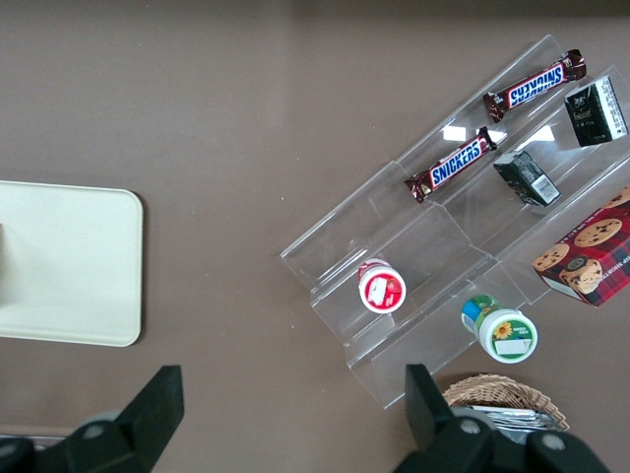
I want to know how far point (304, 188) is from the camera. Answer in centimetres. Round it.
60 cm
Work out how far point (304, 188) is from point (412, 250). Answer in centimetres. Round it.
19 cm
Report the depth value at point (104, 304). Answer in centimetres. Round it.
64 cm
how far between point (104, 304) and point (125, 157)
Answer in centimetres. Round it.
24 cm
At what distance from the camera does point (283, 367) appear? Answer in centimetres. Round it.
64 cm
